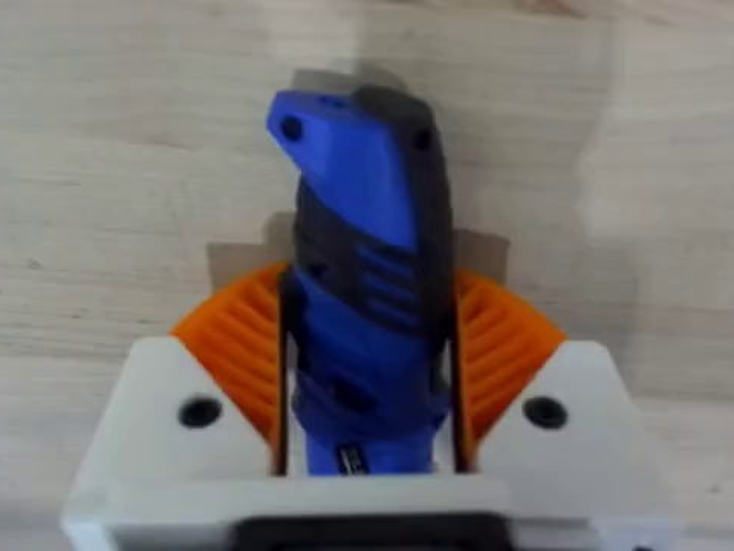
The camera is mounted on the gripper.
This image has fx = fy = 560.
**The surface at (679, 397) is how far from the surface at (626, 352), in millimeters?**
roughly 35 mm

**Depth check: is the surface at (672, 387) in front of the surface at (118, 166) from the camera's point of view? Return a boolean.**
false

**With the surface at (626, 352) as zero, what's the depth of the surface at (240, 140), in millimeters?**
roughly -44 mm

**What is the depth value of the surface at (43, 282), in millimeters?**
roughly 195 mm

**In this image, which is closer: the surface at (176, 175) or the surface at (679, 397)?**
the surface at (176, 175)

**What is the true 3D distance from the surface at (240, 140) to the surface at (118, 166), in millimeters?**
roughly 40 mm

